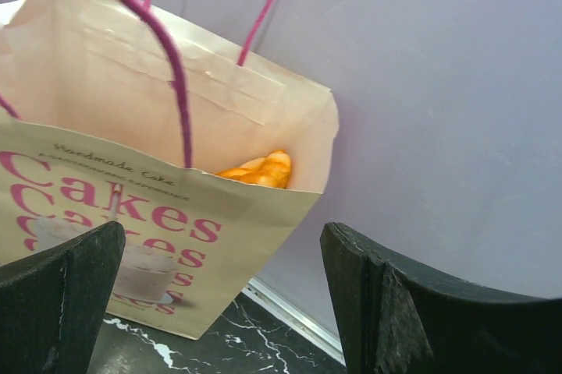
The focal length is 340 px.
how far ahead of the gripper tips is the bag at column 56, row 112 along its axis
Report lengths in meters.

0.161

What lateral offset do the fingertips have to make up to be aligned with the bag, in meters? Positive means right.

-0.150

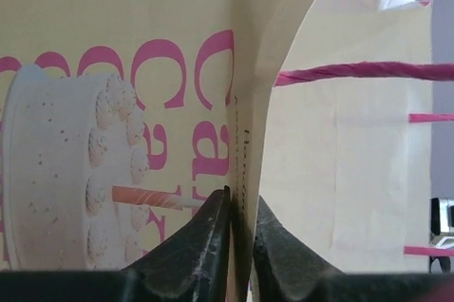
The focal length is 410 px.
how far ahead of the gripper tips is the paper bag at column 111, row 66 along its axis
Report lengths in meters.

0.042

What lateral offset do the fingertips have to make up to be aligned with the paper bag at column 111, row 66, in meters? Positive means right.

-0.048

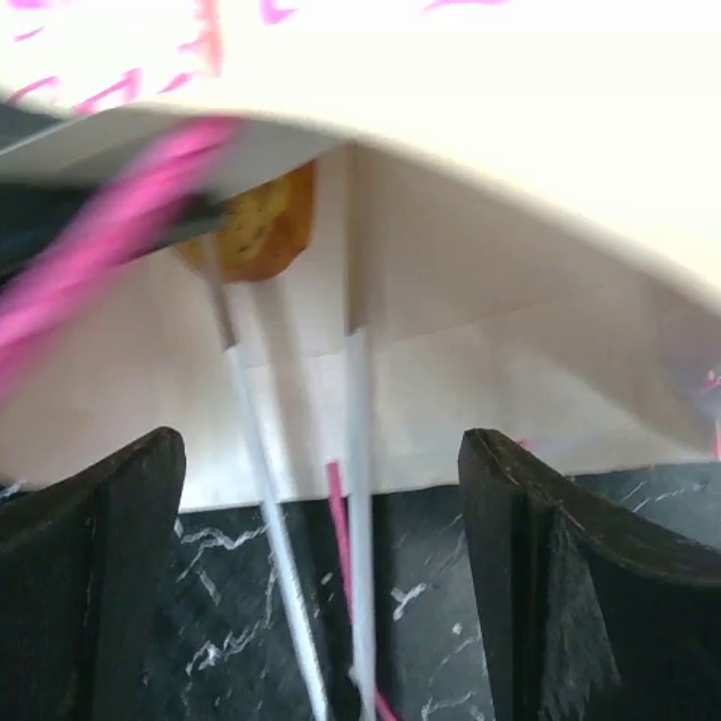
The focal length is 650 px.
how far ahead of the gripper tips is the paper bag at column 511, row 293 along its axis
Report lengths in meters.

0.080

What lateral offset do the fingertips have to make up to be aligned with the paper bag, in meters? Use signs: + is right.

0.064

